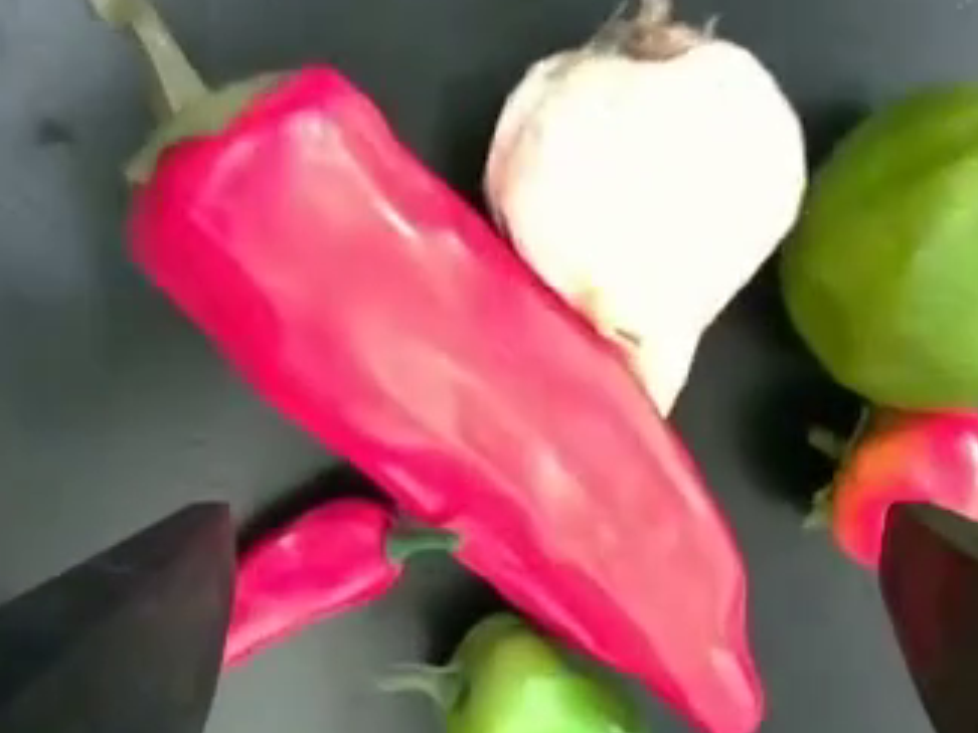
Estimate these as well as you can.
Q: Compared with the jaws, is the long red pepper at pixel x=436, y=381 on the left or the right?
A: left
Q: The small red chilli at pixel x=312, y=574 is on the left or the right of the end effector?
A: left
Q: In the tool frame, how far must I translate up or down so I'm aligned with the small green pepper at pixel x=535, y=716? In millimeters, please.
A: down: 47
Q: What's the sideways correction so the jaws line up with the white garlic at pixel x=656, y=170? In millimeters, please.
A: right: 10
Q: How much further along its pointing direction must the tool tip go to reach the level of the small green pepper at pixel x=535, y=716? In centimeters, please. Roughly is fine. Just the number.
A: 3
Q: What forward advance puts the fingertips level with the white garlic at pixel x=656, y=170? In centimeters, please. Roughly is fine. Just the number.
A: 3
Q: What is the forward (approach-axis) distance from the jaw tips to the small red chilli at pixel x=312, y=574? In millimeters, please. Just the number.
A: 35
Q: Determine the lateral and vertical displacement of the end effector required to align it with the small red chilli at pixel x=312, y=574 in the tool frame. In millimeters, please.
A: left: 38, then down: 24
